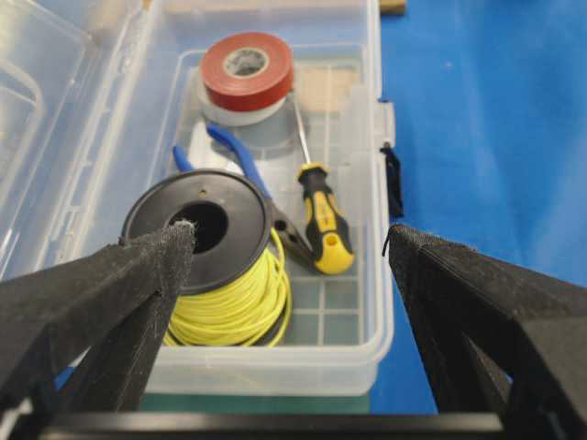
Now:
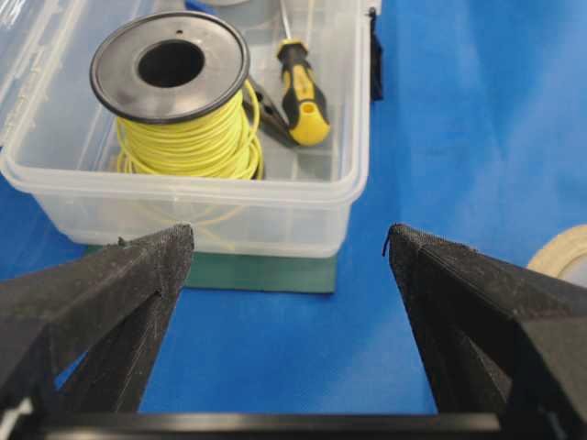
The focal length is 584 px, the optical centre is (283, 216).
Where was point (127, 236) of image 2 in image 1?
[165, 385]
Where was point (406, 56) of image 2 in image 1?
[425, 167]
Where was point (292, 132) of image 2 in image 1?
[317, 264]
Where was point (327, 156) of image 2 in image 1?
[354, 282]
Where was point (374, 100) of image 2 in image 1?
[395, 218]
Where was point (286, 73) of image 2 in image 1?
[308, 200]
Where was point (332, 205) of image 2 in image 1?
[360, 367]
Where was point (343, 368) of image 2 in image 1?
out of view
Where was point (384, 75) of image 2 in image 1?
[404, 189]
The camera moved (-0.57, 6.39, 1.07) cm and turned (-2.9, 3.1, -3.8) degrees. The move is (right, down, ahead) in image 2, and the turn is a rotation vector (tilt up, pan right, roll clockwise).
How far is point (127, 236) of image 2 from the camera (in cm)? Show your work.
Match in image 1: (165, 385)
Lens distortion: small
With the camera's turn undone = (165, 385) rotated by (2.9, -3.1, 3.8) degrees = (123, 346)
Disparity in y = 346 − 236 = 110 px
Pixels from centre = 346 − 216 = 130 px
Depth = (focal length × move down − pixels from centre × move ahead) ÷ disparity = (584 × 6.39 − 130 × 1.07) ÷ 110 = (3731.76 − 139.1) ÷ 110 = 3592.66 ÷ 110 = 32.7 cm
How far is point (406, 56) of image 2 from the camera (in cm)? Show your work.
Match in image 1: (425, 167)
Lens distortion: small
With the camera's turn undone = (425, 167) rotated by (2.9, -3.1, 3.8) degrees = (396, 146)
Disparity in y = 146 − 56 = 90 px
Pixels from centre = 146 − 216 = -70 px
Depth = (focal length × move down − pixels from centre × move ahead) ÷ disparity = (584 × 6.39 − (-70) × 1.07) ÷ 90 = (3731.76 − (-74.9)) ÷ 90 = 3806.66 ÷ 90 = 42.3 cm
